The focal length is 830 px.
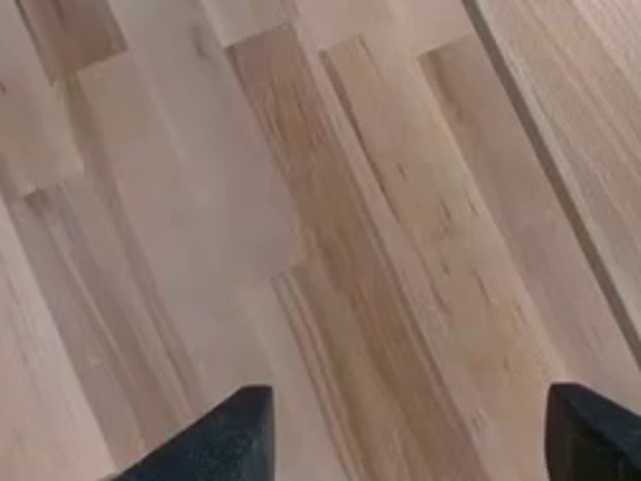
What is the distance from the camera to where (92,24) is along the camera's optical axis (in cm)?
43.3

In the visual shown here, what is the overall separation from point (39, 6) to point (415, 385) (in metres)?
0.27

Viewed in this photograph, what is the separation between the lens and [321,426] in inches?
15.95

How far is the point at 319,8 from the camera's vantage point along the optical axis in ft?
1.44

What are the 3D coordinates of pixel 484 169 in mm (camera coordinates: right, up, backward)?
(86, 37, -429)

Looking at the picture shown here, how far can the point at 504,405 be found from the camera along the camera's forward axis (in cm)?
41.0

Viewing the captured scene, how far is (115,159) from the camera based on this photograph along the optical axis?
42.3 centimetres

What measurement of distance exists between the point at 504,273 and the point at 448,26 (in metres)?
0.13

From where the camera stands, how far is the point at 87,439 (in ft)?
1.31

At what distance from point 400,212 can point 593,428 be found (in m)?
0.34

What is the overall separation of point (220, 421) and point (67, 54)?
14.78 inches

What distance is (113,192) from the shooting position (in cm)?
42.0

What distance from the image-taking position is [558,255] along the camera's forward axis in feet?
1.39

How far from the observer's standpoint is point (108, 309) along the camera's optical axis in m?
0.41

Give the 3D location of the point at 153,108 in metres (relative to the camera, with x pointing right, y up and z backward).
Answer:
(-0.085, 0.067, -0.428)

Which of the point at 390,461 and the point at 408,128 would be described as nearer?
the point at 390,461

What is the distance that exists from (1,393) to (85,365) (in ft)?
0.14

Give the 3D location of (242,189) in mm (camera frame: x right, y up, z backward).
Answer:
(-39, 25, -423)

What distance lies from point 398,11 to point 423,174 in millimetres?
89

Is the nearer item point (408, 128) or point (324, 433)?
point (324, 433)
